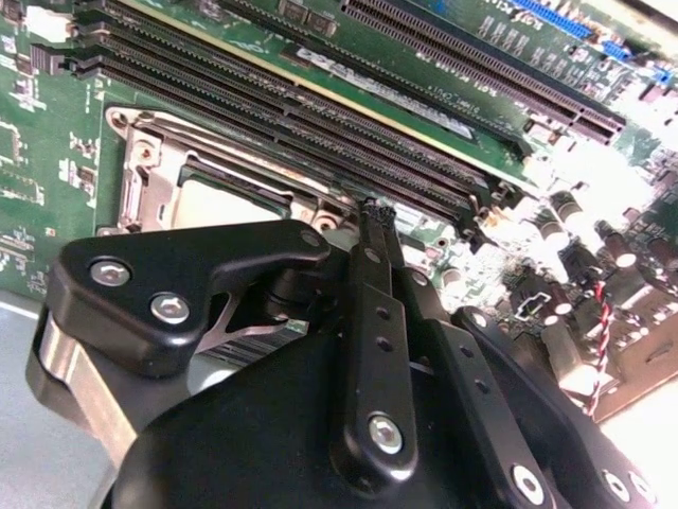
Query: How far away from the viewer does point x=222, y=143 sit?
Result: 15 cm
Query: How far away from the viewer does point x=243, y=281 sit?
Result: 10 cm
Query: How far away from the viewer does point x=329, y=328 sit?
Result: 10 cm
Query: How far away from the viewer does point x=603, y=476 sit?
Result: 8 cm
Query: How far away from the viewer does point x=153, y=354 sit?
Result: 7 cm
